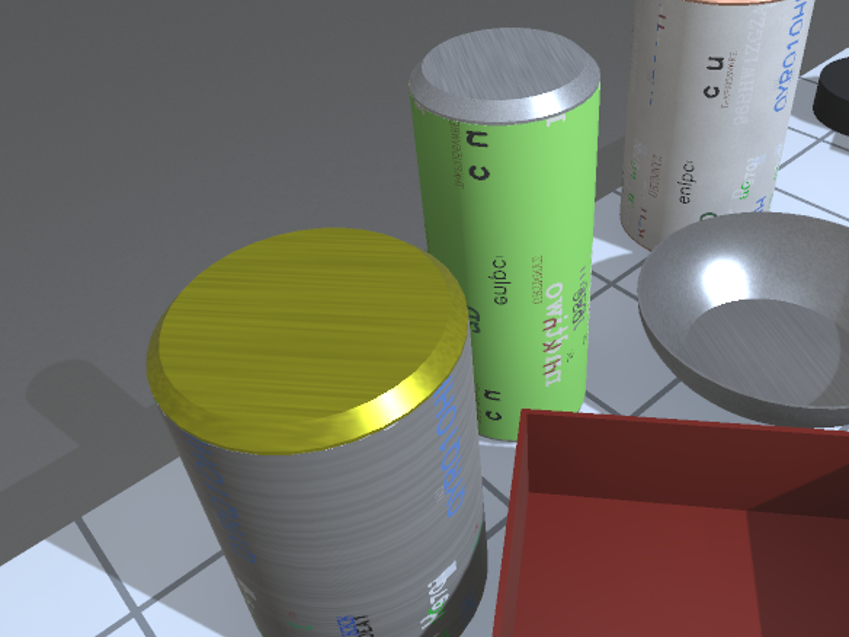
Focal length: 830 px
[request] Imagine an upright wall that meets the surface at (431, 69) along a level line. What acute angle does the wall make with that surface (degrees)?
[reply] 89
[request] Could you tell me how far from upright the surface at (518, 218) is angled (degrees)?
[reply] 0
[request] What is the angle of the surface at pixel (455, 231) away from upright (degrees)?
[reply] 0
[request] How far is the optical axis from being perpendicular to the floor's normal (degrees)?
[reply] 42
